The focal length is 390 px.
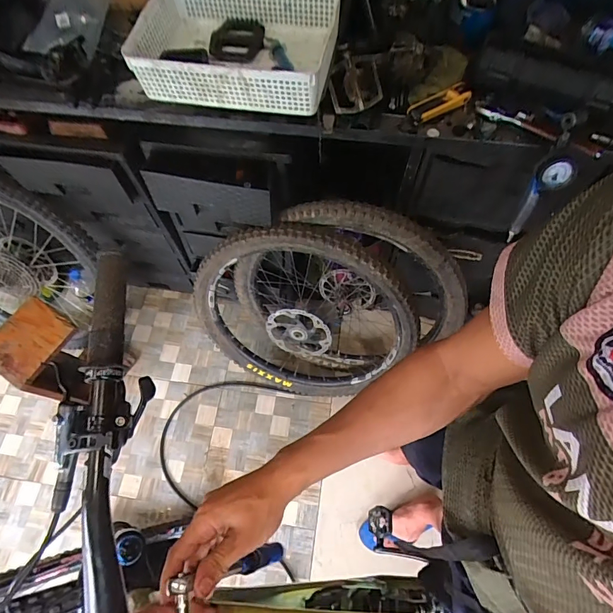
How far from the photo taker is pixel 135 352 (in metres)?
1.50

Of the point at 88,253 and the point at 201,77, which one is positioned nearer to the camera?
the point at 201,77

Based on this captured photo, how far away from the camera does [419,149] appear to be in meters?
0.76

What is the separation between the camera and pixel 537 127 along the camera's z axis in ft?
2.38

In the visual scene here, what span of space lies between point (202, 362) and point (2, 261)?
0.70m

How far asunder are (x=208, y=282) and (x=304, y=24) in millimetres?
665

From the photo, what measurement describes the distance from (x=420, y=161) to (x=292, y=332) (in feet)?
1.92

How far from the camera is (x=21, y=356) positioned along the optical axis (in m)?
1.09

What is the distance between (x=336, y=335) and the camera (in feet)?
4.73

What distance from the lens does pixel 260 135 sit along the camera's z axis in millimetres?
813

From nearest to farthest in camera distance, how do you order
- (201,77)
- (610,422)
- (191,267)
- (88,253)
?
1. (610,422)
2. (201,77)
3. (88,253)
4. (191,267)

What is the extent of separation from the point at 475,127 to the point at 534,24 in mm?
245

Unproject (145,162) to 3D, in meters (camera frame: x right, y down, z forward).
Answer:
(-0.402, -0.361, 0.980)

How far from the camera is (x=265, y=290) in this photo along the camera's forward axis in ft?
4.02

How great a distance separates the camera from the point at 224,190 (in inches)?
35.49

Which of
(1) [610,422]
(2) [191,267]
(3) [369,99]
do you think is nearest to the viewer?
(1) [610,422]

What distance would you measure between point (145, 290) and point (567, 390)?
62.08 inches

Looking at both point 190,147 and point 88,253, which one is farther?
point 88,253

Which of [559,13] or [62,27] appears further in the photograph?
[62,27]

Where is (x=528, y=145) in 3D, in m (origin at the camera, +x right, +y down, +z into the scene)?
(0.417, -0.302, 0.736)

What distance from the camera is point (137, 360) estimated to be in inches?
58.51

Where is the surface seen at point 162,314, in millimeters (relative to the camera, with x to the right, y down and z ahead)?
(-571, 31, 1554)

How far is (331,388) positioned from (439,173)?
2.618 feet
